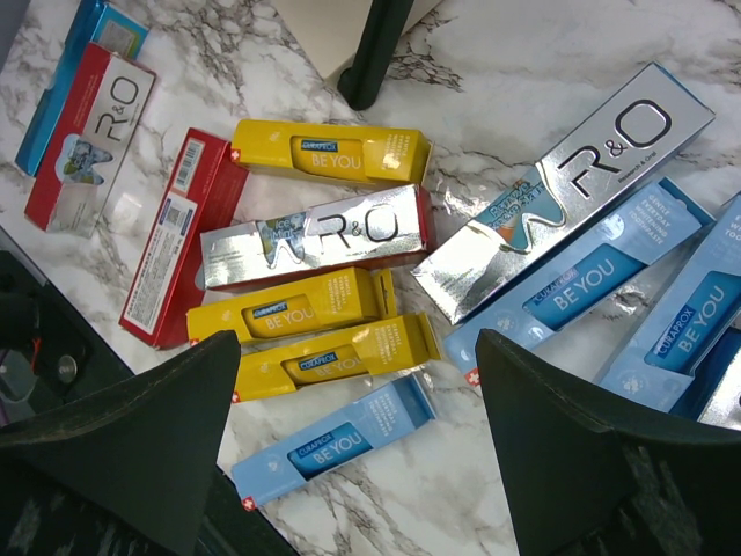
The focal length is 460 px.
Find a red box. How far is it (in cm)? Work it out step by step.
Pixel: (206, 182)
Edge pixels: (148, 343), (222, 139)
Size in pixels = sqrt((222 - 148)^2 + (343 - 139)^2) = 217 px
True size: about 18.4 cm
Depth = focal length * true size / size in pixels = 460 * 18.4 / 217 = 39.0 cm
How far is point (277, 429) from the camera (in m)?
0.383
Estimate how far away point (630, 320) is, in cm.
28.6
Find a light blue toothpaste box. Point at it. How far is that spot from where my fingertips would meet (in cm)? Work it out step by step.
Where the fingertips would meet: at (355, 340), depth: about 14.9 cm
Light blue toothpaste box: at (657, 217), depth: about 25.6 cm
Ahead = object depth - fingertip depth = 25.6 - 14.9 = 10.7 cm
Right of the fingertips: about 16.7 cm
Down from the fingertips: about -5.6 cm
Total distance = sqrt(ahead^2 + right^2 + down^2) = sqrt(10.7^2 + 16.7^2 + (-5.6)^2) = 20.6 cm
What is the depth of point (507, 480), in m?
0.116
